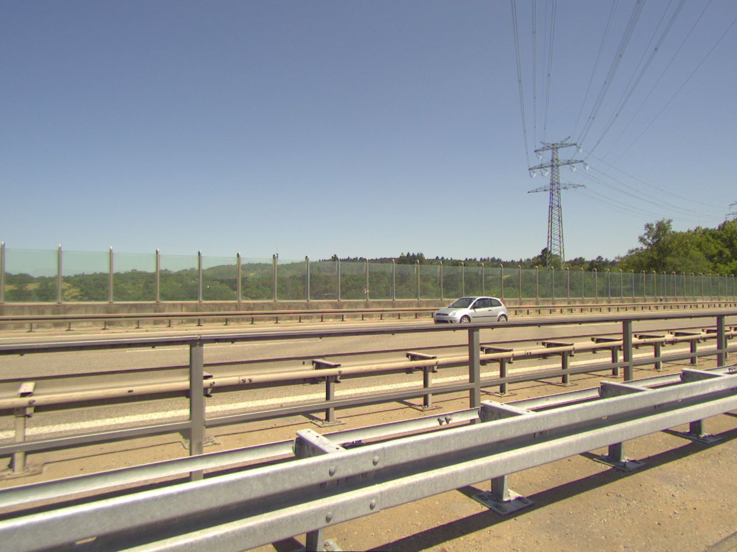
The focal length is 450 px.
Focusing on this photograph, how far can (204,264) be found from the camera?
896 inches

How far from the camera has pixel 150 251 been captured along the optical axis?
21.4 m

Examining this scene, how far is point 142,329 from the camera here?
18656 mm

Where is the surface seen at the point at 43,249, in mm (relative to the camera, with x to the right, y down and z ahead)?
(-14048, -1126, 19025)

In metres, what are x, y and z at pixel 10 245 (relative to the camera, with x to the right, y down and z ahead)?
(-14.97, -1.23, 18.35)

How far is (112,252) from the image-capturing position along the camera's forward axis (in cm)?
2045

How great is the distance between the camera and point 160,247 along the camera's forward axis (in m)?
21.5

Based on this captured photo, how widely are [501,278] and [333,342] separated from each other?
950 inches

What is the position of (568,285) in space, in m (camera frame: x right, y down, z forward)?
(16.96, 0.83, 39.37)

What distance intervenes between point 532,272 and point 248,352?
3043 cm

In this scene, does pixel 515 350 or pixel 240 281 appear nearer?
pixel 515 350

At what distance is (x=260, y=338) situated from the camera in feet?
48.1

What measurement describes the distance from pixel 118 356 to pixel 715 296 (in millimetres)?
60078

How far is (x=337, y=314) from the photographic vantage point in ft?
87.8

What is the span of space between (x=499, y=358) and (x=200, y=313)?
17718mm

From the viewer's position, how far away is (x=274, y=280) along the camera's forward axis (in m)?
24.8

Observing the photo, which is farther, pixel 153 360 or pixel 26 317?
pixel 26 317

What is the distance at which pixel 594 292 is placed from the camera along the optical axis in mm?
41221

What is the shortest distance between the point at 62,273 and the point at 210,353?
12762mm

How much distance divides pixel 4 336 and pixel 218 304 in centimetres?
911

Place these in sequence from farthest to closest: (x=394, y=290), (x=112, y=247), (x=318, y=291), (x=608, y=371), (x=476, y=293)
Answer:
(x=476, y=293)
(x=394, y=290)
(x=318, y=291)
(x=112, y=247)
(x=608, y=371)

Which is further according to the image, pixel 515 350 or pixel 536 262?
pixel 536 262

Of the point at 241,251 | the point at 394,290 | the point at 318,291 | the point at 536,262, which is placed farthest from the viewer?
the point at 536,262
